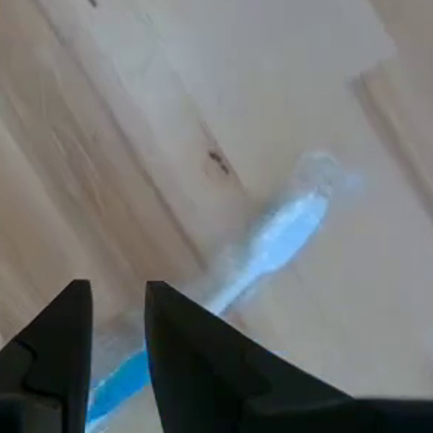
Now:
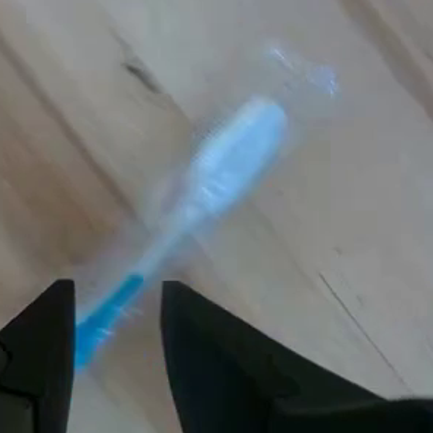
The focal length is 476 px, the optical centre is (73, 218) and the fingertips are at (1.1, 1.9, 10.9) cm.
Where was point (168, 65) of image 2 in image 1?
[243, 157]
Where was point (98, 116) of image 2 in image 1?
[184, 188]
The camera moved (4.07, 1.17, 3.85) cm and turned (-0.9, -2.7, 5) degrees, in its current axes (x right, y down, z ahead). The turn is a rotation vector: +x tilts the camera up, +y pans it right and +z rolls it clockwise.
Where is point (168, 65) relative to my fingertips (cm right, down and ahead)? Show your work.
Match in image 1: (243, 157)
Lens distortion: small
Without the rotation = (243, 157) rotated by (0.9, 2.7, -5) degrees = (263, 132)
Parallax in x = 263 - 168 = 95 px
Pixels from centre = 263 - 73 = 190 px
Depth = (focal length * move right - pixels from centre * move ahead) / parallax = (476 * 4.07 - 190 * 3.85) / 95 = (1937.32 - 731.5) / 95 = 1205.82 / 95 = 12.7 cm
Right of the camera = (x - centre x) * depth / focal length = (168 - 73) * 12.7 / 476 = 2.5 cm
Down from the camera = (y - centre y) * depth / focal length = (65 - 218) * 12.7 / 476 = -4.1 cm
From the fingertips = (right, down, depth) - fingertips = (2.5, -4.1, 12.7) - (1.1, 1.9, 10.9) = (1.4, -6.0, 1.8) cm
Would the fingertips close on that exact spot? no
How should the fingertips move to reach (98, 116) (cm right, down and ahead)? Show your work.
Match in image 1: (184, 188)
Lens distortion: small
Without the rotation = (184, 188) rotated by (0.9, 2.7, -5) degrees = (205, 169)
Parallax in x = 205 - 98 = 107 px
Pixels from centre = 205 - 73 = 132 px
Depth = (focal length * move right - pixels from centre * move ahead) / parallax = (476 * 4.07 - 132 * 3.85) / 107 = (1937.32 - 508.2) / 107 = 1429.12 / 107 = 13.4 cm
Right of the camera = (x - centre x) * depth / focal length = (98 - 73) * 13.4 / 476 = 0.7 cm
Down from the camera = (y - centre y) * depth / focal length = (116 - 218) * 13.4 / 476 = -2.9 cm
From the fingertips = (right, down, depth) - fingertips = (0.7, -2.9, 13.4) - (1.1, 1.9, 10.9) = (-0.4, -4.8, 2.5) cm
Would the fingertips close on that exact spot? no
